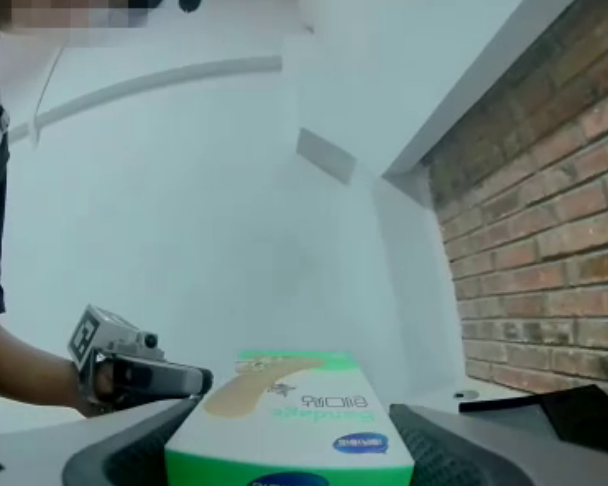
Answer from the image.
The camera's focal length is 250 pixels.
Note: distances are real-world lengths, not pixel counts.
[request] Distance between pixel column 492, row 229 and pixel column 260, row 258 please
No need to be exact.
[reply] Close to 668 millimeters.
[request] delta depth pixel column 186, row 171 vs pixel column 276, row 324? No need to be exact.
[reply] Around 137 millimeters, I think.
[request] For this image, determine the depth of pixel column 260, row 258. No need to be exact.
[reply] The camera is 801 millimeters from pixel column 260, row 258.
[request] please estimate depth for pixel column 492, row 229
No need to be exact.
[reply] It's about 540 millimeters away.
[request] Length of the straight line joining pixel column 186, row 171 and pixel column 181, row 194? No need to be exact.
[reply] Roughly 98 millimeters.
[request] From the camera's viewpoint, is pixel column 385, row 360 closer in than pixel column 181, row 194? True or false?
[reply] True
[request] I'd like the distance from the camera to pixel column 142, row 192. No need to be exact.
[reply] I'd say 828 millimeters.
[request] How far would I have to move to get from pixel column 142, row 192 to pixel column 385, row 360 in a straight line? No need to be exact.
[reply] It's about 1004 millimeters.
